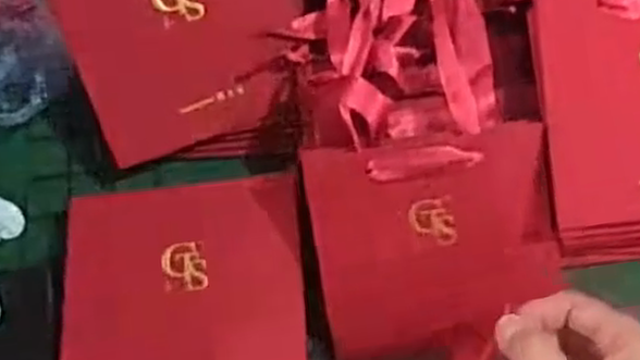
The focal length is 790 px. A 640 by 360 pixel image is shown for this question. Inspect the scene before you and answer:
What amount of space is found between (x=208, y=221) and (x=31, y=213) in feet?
0.42

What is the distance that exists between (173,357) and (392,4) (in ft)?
0.82

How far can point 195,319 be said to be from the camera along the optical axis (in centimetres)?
48.8

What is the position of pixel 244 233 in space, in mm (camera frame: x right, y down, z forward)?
(-44, 32, 492)

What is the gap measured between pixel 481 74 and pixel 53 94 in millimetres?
283

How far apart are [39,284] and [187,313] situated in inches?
4.04

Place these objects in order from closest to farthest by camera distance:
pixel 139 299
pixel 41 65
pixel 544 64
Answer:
pixel 544 64, pixel 139 299, pixel 41 65

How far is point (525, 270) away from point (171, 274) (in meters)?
0.21

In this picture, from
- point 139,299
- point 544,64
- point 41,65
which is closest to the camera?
point 544,64

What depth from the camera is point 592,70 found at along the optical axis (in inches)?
16.70

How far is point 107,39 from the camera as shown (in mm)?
509

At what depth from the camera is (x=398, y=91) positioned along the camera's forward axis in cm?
46.5

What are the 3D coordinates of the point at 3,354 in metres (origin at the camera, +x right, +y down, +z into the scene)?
(-0.191, 0.106, 0.523)

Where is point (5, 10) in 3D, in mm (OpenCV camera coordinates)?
(-209, -115, 560)

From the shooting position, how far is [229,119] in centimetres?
52.7

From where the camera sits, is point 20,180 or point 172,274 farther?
point 20,180

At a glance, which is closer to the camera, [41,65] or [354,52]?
[354,52]

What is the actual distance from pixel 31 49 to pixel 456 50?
28.3 centimetres

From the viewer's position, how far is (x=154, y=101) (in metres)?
0.52

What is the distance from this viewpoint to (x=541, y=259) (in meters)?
0.48

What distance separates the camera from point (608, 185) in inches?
17.16

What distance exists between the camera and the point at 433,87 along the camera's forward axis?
0.47 m
